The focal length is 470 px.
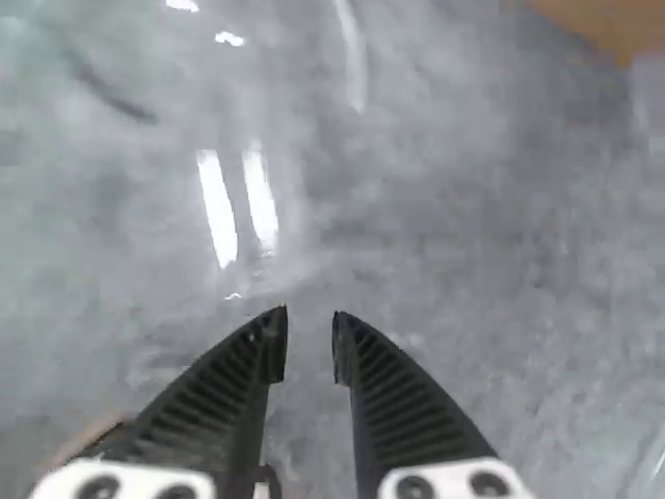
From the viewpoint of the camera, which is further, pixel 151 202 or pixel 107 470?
pixel 151 202

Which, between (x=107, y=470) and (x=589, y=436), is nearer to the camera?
(x=107, y=470)

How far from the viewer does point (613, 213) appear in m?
0.189

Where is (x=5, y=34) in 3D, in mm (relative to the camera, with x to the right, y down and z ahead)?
(-113, -73, 157)

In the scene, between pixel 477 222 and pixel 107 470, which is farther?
pixel 477 222

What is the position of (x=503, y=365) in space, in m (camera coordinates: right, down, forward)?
(0.069, 0.049, 0.200)

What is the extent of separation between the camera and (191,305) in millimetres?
183

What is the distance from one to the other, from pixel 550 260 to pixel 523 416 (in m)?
0.070

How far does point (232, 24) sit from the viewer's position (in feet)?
0.532

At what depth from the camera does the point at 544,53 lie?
17.2 cm

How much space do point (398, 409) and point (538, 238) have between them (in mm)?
122

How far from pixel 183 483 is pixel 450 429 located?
0.157 feet

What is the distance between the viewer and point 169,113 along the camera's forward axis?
167 mm

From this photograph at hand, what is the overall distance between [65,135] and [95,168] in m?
0.014

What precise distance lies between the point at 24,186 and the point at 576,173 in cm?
20.6

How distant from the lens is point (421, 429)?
8.9cm

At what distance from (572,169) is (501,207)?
3.0 cm

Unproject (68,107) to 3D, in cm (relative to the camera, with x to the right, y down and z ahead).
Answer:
(-9.5, -5.0, 16.4)

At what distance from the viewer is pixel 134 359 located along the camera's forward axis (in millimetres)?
186

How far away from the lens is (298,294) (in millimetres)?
186

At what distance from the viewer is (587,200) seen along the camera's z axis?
0.187m
